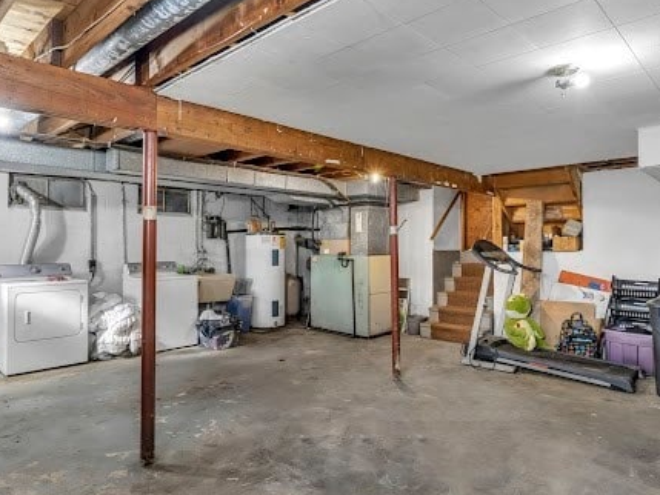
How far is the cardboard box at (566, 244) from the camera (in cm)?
566.0
